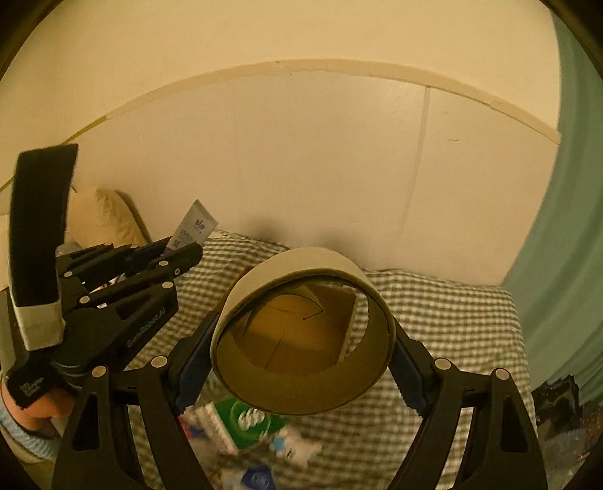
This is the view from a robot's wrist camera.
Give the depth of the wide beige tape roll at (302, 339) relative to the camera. about 411 mm
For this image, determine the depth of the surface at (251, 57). about 316 mm
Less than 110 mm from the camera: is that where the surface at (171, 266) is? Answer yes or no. no
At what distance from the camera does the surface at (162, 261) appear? about 149 mm
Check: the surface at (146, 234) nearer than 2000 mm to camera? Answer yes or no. yes
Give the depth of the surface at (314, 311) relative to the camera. about 430 mm
